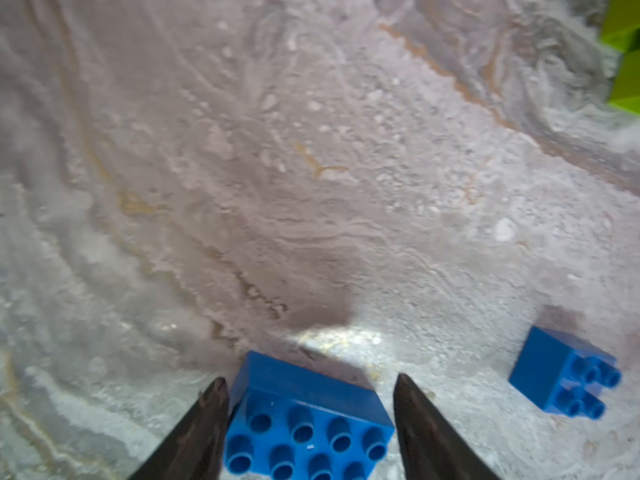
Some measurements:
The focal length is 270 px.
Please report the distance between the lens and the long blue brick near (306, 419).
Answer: 9.3 cm.
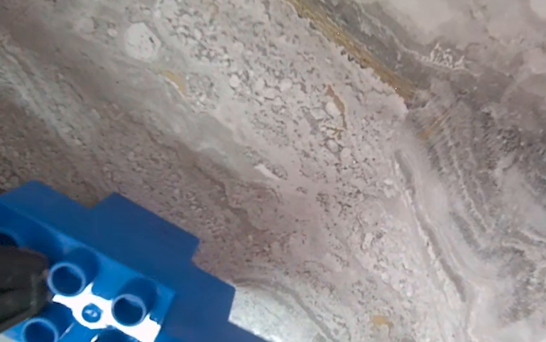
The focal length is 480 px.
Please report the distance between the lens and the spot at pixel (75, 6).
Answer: 15.6 cm.
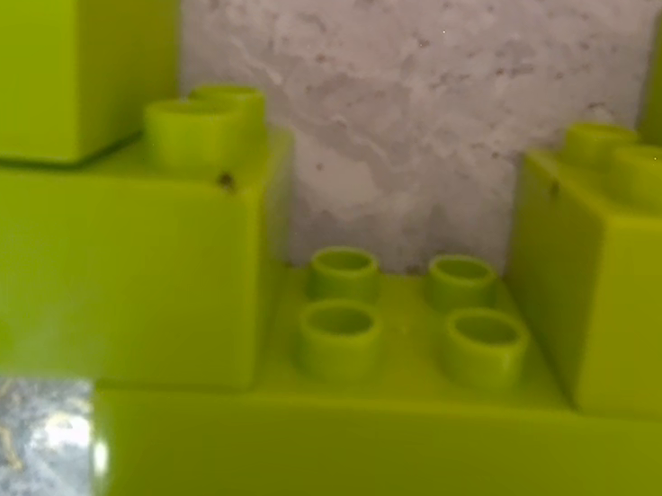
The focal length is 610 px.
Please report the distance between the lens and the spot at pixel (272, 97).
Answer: 8.4 cm.
